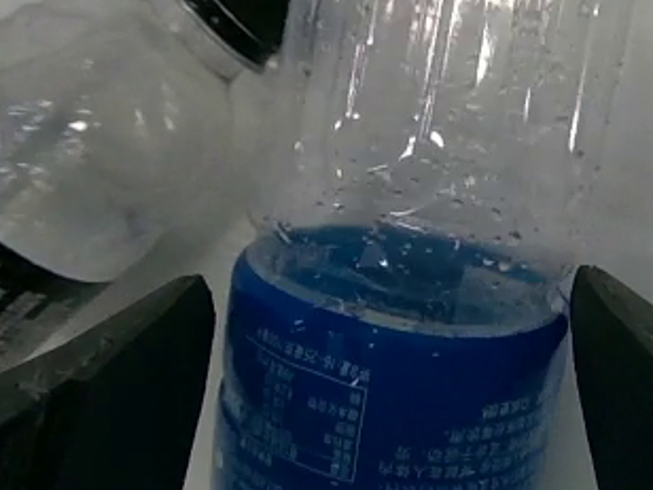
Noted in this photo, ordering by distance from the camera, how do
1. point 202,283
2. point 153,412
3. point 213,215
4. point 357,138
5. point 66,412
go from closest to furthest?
point 66,412
point 153,412
point 202,283
point 357,138
point 213,215

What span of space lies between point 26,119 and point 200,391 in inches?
2.36

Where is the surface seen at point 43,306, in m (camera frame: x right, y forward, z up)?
(-0.056, 0.176, -0.012)

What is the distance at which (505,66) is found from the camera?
0.170 m

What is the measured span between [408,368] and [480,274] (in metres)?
0.024

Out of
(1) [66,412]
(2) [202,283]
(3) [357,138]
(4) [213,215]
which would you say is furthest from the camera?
(4) [213,215]

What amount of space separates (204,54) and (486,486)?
0.098m

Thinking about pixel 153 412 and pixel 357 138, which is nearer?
pixel 153 412

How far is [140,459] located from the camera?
4.72 inches

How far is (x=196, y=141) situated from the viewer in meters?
0.173

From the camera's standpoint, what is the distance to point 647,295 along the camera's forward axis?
176mm

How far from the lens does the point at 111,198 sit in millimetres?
167

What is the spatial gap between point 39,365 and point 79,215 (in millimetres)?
61

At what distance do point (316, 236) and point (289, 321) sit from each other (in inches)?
0.79

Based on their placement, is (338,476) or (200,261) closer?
(338,476)

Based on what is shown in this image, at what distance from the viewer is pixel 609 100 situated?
0.171 m

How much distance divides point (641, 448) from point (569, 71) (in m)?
0.091

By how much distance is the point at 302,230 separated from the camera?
0.489 feet

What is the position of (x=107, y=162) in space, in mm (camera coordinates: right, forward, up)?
(-41, 164, 16)

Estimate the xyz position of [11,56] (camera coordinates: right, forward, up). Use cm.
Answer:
(-5.9, 16.3, 3.6)

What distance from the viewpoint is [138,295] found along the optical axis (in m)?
0.217

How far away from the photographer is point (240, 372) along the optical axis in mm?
141

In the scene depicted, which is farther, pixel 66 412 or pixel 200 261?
pixel 200 261
